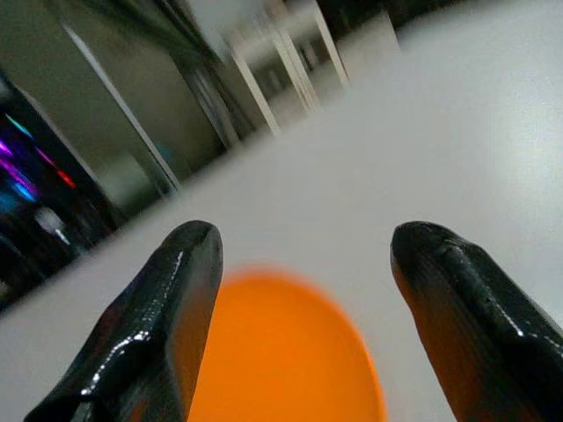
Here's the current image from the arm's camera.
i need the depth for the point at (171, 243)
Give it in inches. 3.1 in
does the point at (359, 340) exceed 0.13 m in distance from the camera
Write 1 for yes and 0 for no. 1
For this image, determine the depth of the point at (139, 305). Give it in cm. 6.2 cm
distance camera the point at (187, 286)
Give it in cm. 6.9 cm
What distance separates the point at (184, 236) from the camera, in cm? 8.3 cm
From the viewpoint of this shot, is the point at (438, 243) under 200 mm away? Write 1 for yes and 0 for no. 1
